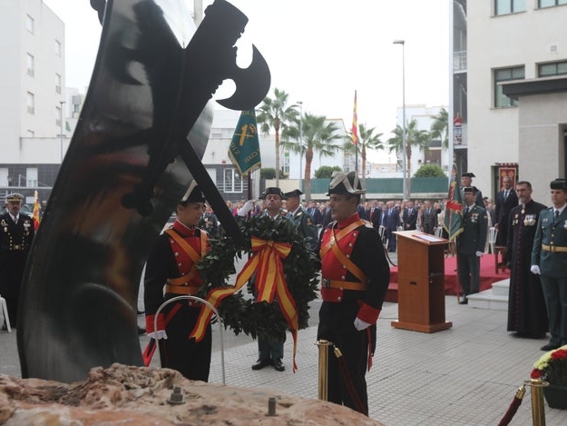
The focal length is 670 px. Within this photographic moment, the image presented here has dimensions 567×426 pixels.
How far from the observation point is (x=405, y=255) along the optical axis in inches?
386

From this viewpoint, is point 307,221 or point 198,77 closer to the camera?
point 198,77

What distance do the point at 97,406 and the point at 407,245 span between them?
8080mm

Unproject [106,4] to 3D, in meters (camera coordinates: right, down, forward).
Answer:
(-0.69, -0.81, 2.61)

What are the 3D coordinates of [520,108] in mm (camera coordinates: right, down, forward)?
(3939, -1736, 11208)

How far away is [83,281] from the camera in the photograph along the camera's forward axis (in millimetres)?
2831

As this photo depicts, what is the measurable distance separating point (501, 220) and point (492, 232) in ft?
29.3

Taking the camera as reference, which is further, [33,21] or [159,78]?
[33,21]

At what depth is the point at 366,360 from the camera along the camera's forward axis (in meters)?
4.92

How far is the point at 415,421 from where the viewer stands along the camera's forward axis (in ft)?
18.2

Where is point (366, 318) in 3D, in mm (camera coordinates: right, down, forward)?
(566, 722, 4609)

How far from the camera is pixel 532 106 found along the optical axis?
11093 millimetres

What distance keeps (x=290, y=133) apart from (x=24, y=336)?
5519 centimetres

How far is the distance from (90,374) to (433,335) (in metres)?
7.55

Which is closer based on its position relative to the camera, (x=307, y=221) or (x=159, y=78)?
(x=159, y=78)

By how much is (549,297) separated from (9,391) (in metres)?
7.67

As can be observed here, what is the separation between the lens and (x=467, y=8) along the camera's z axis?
33558mm

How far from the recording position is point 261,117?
5564 cm

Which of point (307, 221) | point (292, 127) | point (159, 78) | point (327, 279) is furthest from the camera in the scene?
point (292, 127)

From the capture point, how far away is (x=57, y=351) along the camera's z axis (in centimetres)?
278

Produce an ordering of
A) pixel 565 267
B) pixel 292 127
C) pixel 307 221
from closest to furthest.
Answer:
pixel 565 267 → pixel 307 221 → pixel 292 127

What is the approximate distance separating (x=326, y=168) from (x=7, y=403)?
61400 mm

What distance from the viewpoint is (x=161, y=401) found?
2276 mm
